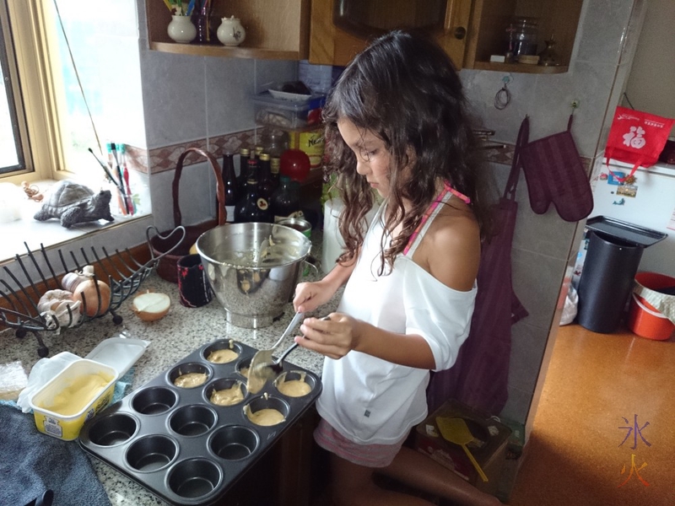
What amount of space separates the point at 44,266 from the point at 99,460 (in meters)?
0.51

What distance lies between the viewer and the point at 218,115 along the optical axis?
136cm

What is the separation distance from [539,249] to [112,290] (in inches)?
41.8

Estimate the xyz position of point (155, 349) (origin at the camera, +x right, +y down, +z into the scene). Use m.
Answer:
(-0.35, 0.19, 1.00)

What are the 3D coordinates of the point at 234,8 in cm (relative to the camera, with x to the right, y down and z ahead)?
(-22, -53, 111)

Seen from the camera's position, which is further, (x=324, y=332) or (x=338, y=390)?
(x=338, y=390)

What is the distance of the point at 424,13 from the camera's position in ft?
3.46

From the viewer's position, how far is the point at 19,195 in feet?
4.12

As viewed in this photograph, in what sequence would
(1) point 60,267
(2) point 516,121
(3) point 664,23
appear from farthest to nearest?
(3) point 664,23 → (2) point 516,121 → (1) point 60,267

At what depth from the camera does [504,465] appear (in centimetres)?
151

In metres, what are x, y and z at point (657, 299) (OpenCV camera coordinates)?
(1.48, 0.22, 2.37)

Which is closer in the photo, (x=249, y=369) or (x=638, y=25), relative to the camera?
(x=249, y=369)

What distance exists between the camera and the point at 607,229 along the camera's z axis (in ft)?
8.22

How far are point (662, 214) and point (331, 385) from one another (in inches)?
86.6

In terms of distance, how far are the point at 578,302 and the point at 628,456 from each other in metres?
0.95

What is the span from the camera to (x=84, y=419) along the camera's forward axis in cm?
77

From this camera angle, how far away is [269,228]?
1.19 metres

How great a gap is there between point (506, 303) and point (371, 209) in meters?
0.53

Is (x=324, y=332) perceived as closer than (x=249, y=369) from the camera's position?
Yes

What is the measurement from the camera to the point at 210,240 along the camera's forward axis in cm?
113

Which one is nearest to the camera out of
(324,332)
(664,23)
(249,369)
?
(324,332)

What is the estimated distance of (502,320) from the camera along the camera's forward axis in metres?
1.42

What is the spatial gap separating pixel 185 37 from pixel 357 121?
0.53 meters
